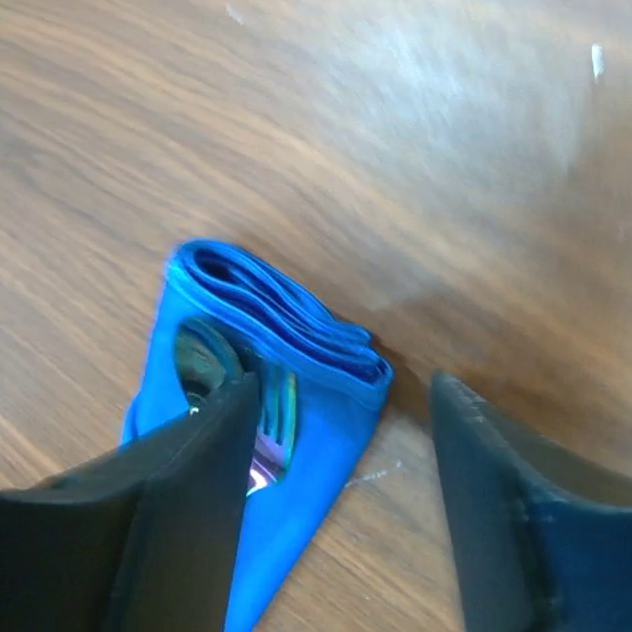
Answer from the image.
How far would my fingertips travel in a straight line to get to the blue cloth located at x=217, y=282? About 5.2 centimetres
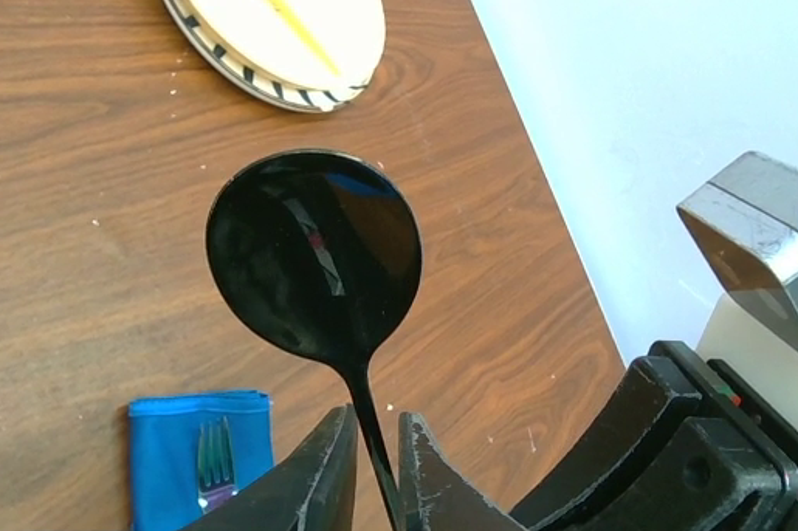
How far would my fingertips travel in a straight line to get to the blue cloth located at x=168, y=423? About 23.1 centimetres
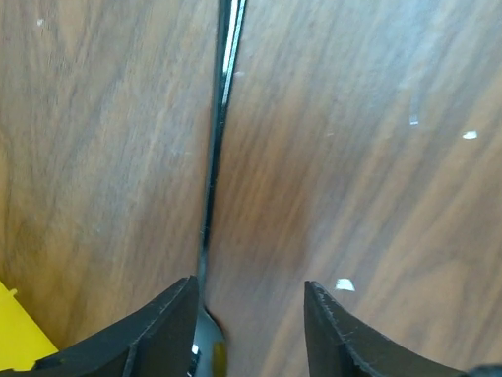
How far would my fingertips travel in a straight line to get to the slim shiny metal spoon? About 6.3 centimetres
